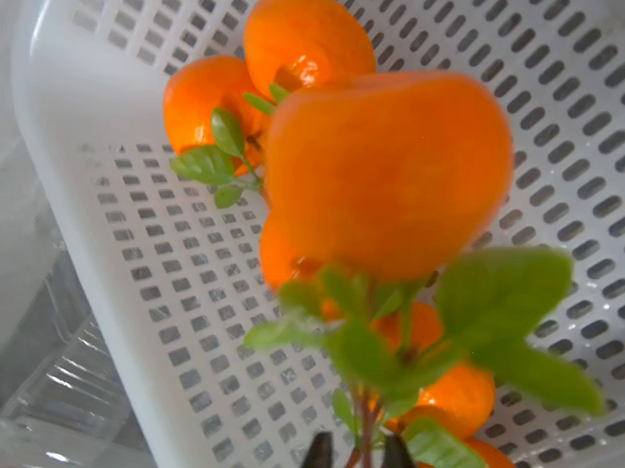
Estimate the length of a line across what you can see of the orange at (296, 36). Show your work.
True span ≈ 5.1 cm
Opposite edges: (244, 49), (358, 23)
Span in the image = √((358 - 244)² + (49 - 23)²) = 117 px
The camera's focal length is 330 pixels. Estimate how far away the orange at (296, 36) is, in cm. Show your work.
Distance from the camera = focal length × true span / span in the image = 330 × 5.1 / 117 = 14.4 cm
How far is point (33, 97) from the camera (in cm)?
16.5
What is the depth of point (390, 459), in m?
0.08
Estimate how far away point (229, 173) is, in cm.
17.3
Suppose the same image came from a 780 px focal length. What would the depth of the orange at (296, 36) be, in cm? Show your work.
Distance from the camera = focal length × true span / span in the image = 780 × 5.1 / 117 = 34.0 cm
